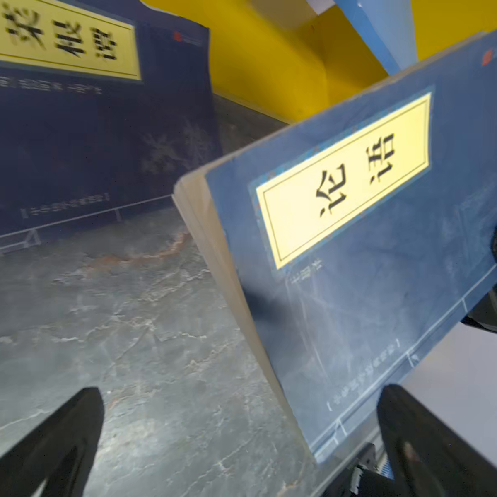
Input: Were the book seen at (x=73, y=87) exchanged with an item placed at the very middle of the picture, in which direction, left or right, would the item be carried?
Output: left
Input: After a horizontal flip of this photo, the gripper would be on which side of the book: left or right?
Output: left
